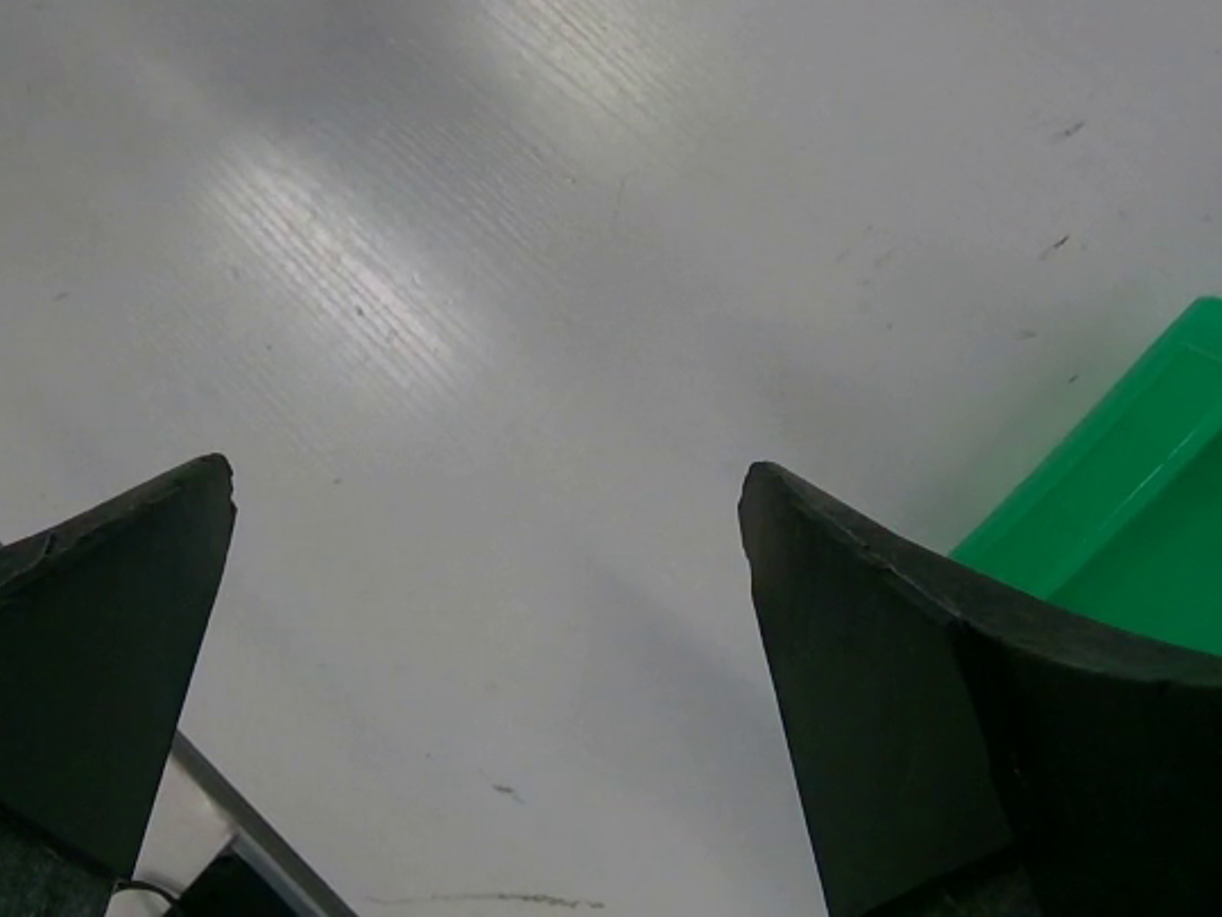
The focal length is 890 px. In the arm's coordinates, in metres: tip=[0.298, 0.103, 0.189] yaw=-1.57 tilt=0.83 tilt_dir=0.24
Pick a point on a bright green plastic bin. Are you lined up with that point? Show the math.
Bright green plastic bin: pixel (1109, 533)
Spot straight below the gripper: (627, 385)
Error right in the image: about 0.142 m
Error up in the image: about -0.034 m
Image right, in the arm's axes = (cos(yaw), sin(yaw)) = (cos(-1.57), sin(-1.57)) = (0.001, -1.000)
Image up, in the arm's axes = (-sin(yaw), cos(yaw)) = (1.000, 0.001)
Move = error right * image right + error up * image up = 0.142 * (0.001, -1.000) + (-0.034) * (1.000, 0.001) = (-0.034, -0.142) m
New position = tip + move = (0.298, 0.103) + (-0.034, -0.142) = (0.264, -0.039) m
Distance to move = sqrt((-0.034)^2 + (-0.142)^2) = 0.146 m
Lined up (within 0.02 m)? 0.146 >= 0.02, so no
